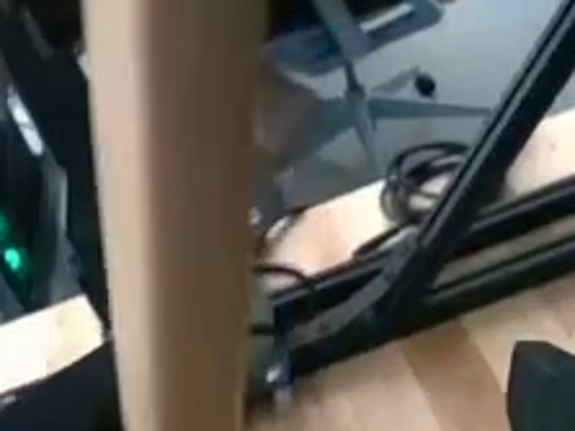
real distance point (555, 421) to point (421, 251): 465 mm
more distant: point (555, 421) or point (287, 372): point (287, 372)
point (449, 298) camera depth: 563 mm
point (16, 202) distance to camera: 1961 mm
Distance (point (449, 298), point (16, 202)): 1590 mm
Distance (point (287, 372), point (375, 370)): 57 mm
point (483, 274) observed depth: 566 mm
